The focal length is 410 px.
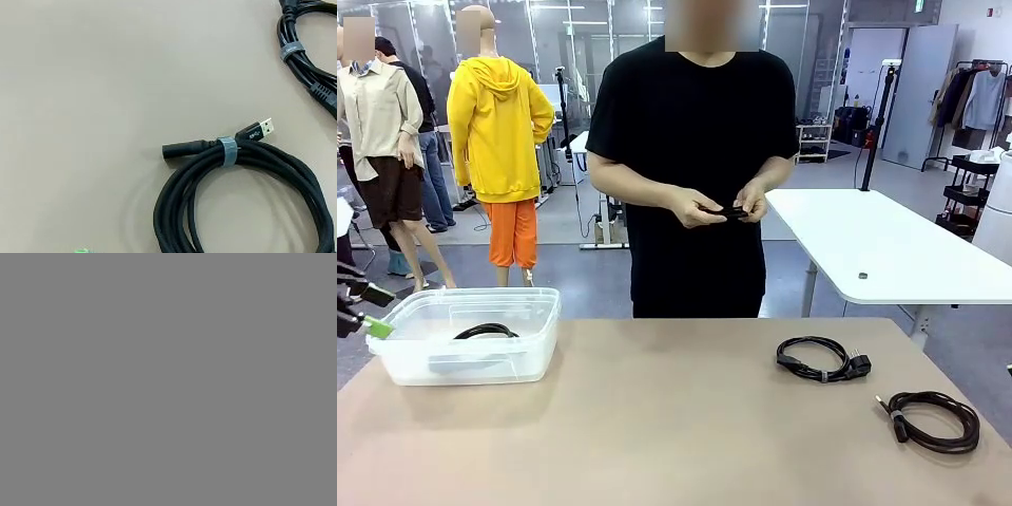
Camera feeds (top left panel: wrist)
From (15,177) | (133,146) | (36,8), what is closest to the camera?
(15,177)

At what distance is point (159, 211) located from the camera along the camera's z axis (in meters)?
0.275

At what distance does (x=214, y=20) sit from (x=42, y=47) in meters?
0.175

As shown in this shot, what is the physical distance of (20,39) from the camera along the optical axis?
38.0 centimetres

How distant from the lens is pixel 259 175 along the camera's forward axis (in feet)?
1.048

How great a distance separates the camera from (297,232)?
0.294 meters

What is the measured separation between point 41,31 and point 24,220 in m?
0.195

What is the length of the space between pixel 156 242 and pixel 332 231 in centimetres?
12.8

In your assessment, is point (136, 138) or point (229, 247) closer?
point (229, 247)

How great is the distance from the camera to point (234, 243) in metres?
0.286

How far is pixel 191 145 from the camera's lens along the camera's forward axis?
1.016 feet

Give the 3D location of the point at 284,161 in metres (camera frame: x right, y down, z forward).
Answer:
(0.090, 0.027, 0.311)

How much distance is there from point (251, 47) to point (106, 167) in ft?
0.638

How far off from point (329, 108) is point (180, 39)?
0.156 meters

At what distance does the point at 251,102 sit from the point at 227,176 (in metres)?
0.080

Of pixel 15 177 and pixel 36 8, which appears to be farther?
pixel 36 8

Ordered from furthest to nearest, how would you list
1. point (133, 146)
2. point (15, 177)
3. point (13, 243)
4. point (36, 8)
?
point (36, 8) → point (133, 146) → point (15, 177) → point (13, 243)

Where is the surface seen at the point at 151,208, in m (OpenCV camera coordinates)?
(-0.013, 0.059, 0.295)

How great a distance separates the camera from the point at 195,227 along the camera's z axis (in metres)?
0.289

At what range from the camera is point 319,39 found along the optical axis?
42.4cm

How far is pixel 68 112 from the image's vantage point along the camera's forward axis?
33.6 cm

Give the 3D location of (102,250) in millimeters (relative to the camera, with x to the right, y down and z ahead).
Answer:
(-46, 85, 274)

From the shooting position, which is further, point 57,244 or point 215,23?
point 215,23
